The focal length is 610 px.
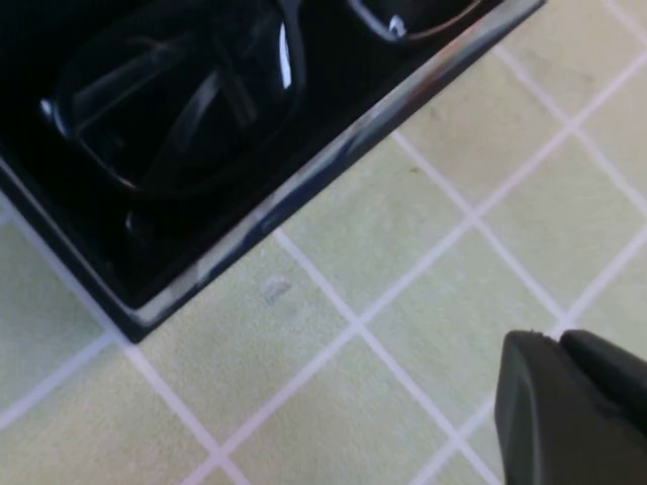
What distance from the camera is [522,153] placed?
7.67 inches

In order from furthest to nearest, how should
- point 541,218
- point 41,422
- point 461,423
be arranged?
1. point 541,218
2. point 461,423
3. point 41,422

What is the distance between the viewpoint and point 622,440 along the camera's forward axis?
0.074 metres

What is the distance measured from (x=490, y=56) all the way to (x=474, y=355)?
0.099 m

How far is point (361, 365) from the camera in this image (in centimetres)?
16.6

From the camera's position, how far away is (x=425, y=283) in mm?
176

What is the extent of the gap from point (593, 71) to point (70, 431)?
7.71 inches

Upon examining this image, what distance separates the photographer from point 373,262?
17.5 cm

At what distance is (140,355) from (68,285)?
0.026 m

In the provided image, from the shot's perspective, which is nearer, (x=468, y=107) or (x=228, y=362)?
(x=228, y=362)

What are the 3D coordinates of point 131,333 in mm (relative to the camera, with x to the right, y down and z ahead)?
(-48, 21, 156)

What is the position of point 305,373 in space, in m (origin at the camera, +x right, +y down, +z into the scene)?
(-0.004, 0.032, 0.162)

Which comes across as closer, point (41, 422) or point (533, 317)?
point (41, 422)

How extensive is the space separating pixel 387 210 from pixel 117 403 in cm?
9.1

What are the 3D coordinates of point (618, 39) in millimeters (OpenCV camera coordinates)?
(104, -75, 216)

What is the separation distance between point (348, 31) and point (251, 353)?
86mm

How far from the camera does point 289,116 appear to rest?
0.478 ft

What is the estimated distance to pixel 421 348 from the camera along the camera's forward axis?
0.561 ft

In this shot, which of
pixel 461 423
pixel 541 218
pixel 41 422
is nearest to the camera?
pixel 41 422

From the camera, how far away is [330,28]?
15.3 cm

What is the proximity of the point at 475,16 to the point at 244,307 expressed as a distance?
9.9 centimetres

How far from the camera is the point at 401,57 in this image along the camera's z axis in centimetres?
15.5

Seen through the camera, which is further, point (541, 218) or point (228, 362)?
point (541, 218)
